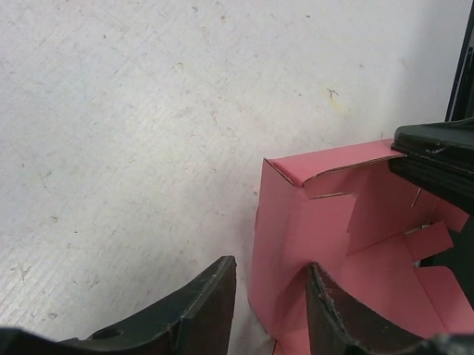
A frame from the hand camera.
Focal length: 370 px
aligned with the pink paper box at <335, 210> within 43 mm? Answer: Yep
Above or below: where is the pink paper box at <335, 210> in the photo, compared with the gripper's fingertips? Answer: Above
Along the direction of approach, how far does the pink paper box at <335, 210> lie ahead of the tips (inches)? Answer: 0.6 in
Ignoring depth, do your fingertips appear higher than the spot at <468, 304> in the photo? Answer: Yep
